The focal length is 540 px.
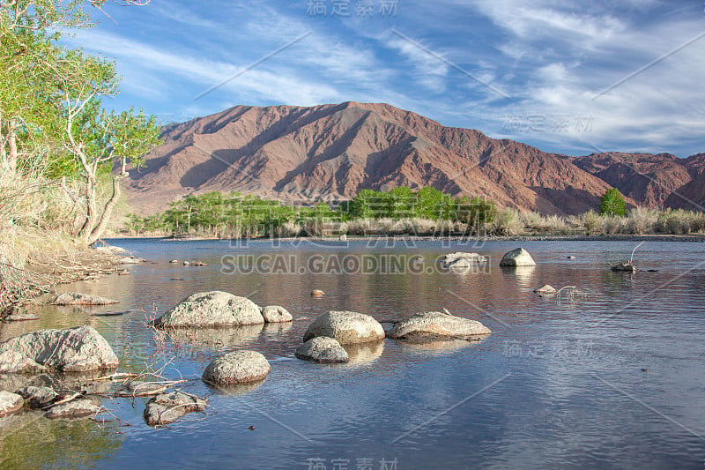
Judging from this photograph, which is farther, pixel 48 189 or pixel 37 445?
pixel 48 189

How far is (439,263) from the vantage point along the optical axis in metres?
38.5

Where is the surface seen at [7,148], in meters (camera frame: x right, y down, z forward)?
(-17.65, -4.42, 27.48)

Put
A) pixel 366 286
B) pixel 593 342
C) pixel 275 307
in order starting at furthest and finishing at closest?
pixel 366 286 > pixel 275 307 > pixel 593 342

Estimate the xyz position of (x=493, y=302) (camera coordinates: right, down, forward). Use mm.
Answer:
(5044, 2435, 19281)

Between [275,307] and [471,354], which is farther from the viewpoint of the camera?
[275,307]

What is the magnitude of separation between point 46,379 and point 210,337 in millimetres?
4118

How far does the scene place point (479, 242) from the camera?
72.4m

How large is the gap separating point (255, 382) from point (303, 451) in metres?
3.03

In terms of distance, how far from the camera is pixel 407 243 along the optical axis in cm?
7344

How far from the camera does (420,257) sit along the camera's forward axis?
148 ft

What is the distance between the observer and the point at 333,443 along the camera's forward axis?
291 inches

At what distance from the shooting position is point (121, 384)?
32.3ft

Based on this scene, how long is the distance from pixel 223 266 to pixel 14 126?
15538 mm

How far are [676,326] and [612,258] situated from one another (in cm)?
2692

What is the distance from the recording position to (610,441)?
7.39m

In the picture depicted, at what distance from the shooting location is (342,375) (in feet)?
34.2

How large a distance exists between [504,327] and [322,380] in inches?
264

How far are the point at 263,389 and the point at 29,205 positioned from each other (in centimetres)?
948

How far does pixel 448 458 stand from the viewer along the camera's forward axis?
6.92 metres

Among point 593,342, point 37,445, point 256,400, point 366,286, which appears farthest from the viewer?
point 366,286

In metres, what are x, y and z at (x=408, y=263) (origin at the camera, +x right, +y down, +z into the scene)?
(4.03, 2.03, 38.66)

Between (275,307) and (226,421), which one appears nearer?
(226,421)
